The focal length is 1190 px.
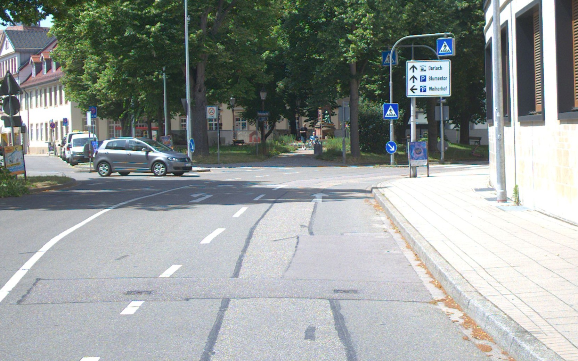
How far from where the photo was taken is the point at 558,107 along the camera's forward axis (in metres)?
19.5

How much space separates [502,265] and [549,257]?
2.27ft

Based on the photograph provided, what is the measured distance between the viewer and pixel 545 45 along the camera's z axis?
70.8 feet

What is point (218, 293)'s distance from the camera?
11.6 meters

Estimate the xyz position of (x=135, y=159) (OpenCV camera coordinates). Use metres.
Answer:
(-6.26, -0.84, 48.43)

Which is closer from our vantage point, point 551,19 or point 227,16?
point 551,19

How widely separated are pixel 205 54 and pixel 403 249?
45733mm

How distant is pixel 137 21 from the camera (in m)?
59.7

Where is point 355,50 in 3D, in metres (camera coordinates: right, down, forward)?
(3.46, -6.72, 61.78)

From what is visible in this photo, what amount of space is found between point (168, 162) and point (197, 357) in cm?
3983

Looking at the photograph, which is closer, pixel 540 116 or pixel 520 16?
pixel 540 116

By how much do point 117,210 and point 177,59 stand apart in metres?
39.0

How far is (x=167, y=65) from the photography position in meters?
64.3

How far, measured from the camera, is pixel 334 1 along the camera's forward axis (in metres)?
62.8

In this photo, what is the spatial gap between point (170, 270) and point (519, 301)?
5.08 m

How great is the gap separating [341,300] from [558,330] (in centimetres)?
303

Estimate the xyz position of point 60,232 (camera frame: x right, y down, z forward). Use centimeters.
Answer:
(-376, 85, 1962)

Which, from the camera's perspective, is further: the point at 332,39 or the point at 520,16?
the point at 332,39

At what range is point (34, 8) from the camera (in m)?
42.9

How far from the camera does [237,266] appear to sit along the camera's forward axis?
46.3 feet

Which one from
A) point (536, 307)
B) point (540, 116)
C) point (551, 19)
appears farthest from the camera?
point (540, 116)

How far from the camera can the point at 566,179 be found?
18.5 m

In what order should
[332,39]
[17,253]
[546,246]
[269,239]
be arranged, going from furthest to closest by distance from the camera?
[332,39] → [269,239] → [17,253] → [546,246]
